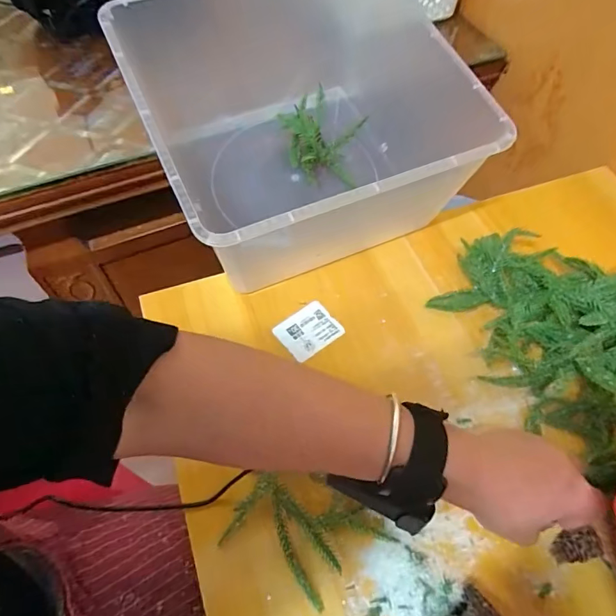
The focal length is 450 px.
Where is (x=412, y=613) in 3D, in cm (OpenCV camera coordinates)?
(7.5, 21.9, 31.2)

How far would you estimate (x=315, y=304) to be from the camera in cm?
47.2

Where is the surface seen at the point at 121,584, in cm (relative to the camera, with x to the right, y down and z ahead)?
(-15.8, 23.5, 37.3)

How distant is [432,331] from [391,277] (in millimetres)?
73

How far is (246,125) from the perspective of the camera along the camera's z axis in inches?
23.65

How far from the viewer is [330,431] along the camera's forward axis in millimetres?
248

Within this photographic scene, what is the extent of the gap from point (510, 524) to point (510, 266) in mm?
274

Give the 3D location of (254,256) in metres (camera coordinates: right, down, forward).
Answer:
(-0.057, -0.055, 0.489)

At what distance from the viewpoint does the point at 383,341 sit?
44.5 cm

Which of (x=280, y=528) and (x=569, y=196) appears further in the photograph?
(x=569, y=196)

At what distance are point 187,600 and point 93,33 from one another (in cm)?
78.4

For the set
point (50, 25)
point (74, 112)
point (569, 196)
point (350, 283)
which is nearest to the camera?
point (350, 283)

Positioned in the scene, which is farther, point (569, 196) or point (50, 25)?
point (50, 25)

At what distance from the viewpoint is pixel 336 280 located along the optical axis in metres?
0.487

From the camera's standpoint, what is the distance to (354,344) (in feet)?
1.463

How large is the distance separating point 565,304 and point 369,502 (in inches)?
10.14

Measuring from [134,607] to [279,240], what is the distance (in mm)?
363

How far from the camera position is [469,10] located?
2.522 feet

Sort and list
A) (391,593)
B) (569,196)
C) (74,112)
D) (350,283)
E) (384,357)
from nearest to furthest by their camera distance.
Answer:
(391,593) → (384,357) → (350,283) → (569,196) → (74,112)

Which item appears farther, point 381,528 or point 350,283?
point 350,283

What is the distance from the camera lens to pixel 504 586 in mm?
328

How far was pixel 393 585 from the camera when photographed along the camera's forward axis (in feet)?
1.064

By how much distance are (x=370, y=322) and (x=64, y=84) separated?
56.6cm
